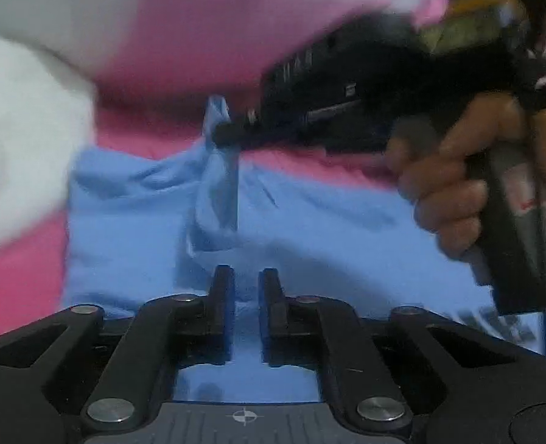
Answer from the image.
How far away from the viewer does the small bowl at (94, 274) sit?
I can't find the small bowl in this picture.
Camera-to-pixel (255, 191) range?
around 37.1 centimetres
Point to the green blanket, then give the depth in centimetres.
There isn't a green blanket in this view.
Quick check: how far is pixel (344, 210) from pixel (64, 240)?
around 24.4 centimetres
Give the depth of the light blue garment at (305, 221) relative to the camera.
around 36.5 centimetres
